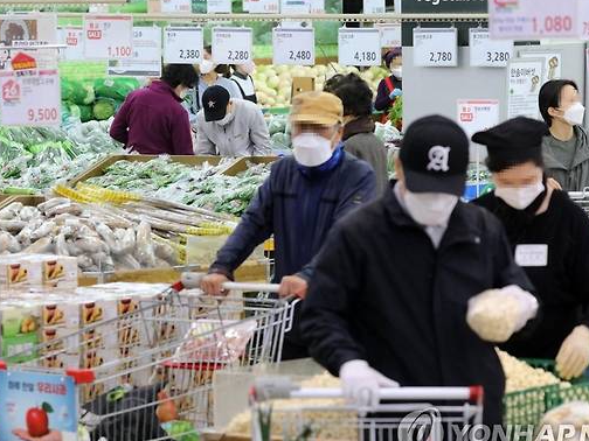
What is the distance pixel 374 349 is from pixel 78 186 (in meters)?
7.15

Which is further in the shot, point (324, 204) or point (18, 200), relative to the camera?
point (18, 200)

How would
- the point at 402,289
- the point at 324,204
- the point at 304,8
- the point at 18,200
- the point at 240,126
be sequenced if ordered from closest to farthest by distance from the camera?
the point at 402,289
the point at 324,204
the point at 18,200
the point at 240,126
the point at 304,8

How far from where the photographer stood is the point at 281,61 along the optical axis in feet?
41.0

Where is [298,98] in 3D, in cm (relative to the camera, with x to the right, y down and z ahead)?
(2, -51, 622)

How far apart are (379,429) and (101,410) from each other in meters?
1.60

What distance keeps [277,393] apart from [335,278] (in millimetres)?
423

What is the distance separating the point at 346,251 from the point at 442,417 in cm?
55

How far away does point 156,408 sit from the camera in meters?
5.28

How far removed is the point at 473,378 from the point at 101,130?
1143 cm

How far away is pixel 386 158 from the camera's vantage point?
9259 millimetres

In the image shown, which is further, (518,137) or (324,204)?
(324,204)

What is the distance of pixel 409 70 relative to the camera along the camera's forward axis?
39.1 ft

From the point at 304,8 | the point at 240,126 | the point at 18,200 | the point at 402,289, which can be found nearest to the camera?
the point at 402,289

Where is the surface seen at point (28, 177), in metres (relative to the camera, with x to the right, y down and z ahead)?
(-2.23, -0.36, 12.36)

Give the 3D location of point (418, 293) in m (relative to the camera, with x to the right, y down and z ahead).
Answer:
(0.34, 0.20, 3.97)

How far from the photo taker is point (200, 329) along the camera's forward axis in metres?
5.62

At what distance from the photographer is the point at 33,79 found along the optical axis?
21.6 ft

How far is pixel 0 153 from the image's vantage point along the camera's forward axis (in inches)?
535

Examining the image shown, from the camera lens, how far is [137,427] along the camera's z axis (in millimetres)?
5225

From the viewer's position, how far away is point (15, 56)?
6.60 m

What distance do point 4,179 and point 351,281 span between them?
8.90m

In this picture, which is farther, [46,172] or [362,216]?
[46,172]
